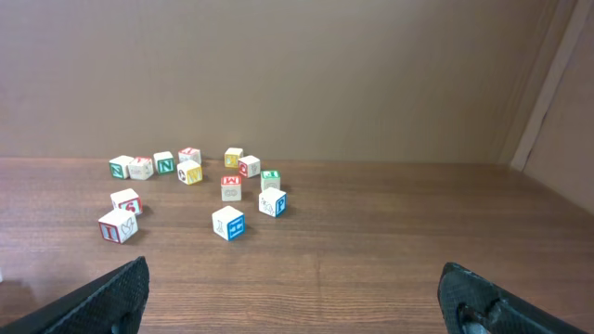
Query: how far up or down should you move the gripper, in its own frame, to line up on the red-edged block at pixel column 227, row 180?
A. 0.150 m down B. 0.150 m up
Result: A
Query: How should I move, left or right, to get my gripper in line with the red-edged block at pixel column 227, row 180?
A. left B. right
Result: A
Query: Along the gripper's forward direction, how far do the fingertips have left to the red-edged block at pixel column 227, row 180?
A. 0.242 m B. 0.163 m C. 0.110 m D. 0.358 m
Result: D
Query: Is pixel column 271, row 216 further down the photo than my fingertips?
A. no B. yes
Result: A
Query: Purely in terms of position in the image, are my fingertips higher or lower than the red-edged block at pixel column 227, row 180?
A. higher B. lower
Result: B
